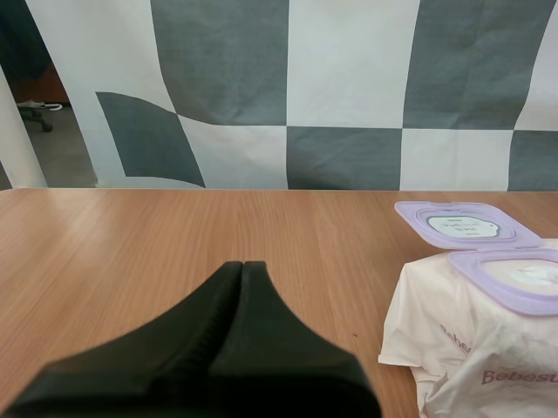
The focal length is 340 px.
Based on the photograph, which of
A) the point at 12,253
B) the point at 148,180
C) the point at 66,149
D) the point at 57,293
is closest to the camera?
the point at 57,293

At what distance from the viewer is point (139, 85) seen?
432 mm

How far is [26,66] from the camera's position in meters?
2.431

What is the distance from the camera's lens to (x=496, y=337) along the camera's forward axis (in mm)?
180

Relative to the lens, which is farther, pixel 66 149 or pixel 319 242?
pixel 66 149

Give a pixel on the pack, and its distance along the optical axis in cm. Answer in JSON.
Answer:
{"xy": [475, 349], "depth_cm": 18.2}

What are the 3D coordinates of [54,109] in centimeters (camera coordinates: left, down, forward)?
(196.8, -84.1, 286.1)

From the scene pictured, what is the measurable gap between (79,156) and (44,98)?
0.949 metres

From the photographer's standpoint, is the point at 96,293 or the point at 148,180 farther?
the point at 148,180

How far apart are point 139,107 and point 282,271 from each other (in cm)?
29.8

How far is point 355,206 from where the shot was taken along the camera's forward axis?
0.427 m

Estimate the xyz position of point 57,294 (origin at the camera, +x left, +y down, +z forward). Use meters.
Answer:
(0.196, 0.076, 0.290)

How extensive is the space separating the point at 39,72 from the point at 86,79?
2.696 m

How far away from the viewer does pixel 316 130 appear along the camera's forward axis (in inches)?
17.59

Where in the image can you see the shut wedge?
(242, 267)

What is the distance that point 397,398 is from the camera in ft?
0.733

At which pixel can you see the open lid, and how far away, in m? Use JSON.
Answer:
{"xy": [462, 225], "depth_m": 0.280}

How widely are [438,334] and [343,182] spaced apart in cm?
28.1

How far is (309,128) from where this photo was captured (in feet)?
1.462

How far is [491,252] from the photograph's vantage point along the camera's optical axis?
0.236m
